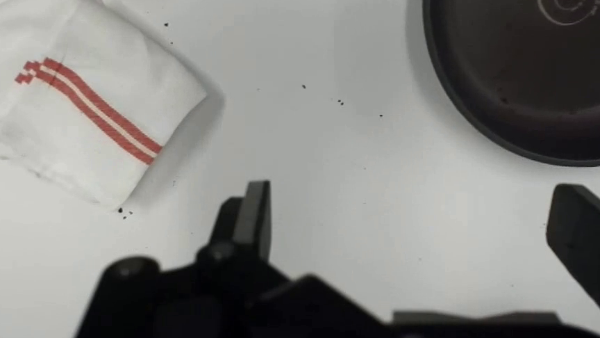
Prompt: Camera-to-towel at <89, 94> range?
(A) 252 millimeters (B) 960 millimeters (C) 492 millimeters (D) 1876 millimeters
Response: C

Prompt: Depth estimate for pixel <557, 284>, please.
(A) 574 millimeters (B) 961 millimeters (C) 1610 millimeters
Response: A

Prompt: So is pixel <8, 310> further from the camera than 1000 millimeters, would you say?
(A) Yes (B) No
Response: B

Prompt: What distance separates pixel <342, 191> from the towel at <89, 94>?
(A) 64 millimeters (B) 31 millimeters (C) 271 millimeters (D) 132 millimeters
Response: C

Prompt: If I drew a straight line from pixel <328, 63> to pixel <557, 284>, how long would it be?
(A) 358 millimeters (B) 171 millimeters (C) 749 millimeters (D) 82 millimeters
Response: A

